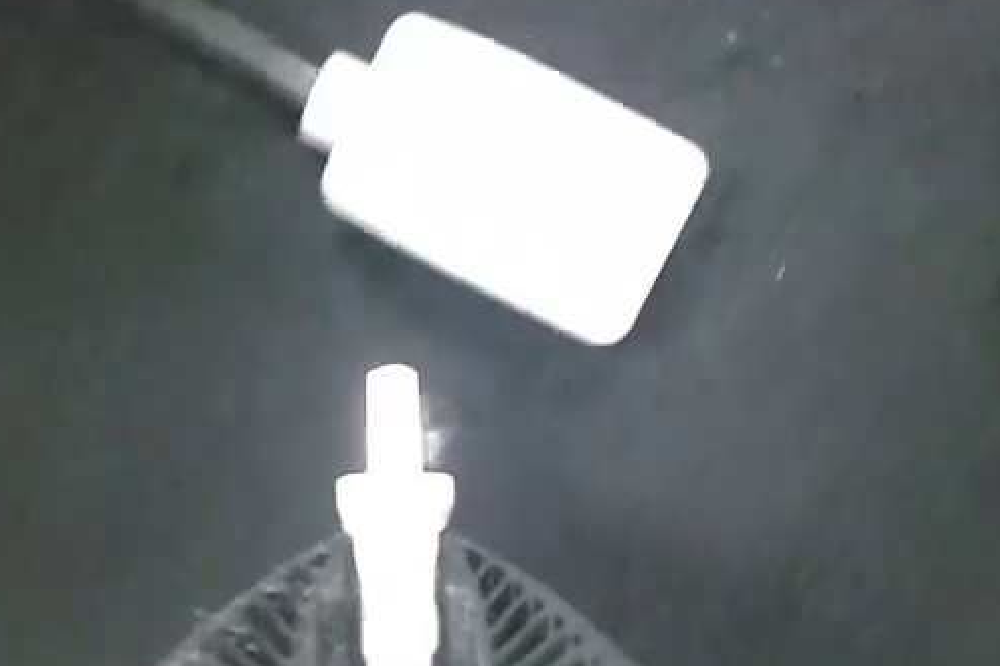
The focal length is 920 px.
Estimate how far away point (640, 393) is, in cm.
15.4
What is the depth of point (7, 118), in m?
0.14
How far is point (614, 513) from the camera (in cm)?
15.7
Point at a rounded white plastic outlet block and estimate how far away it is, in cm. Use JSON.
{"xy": [486, 164], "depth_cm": 12.7}
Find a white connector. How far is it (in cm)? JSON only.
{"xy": [395, 505], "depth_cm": 12.3}
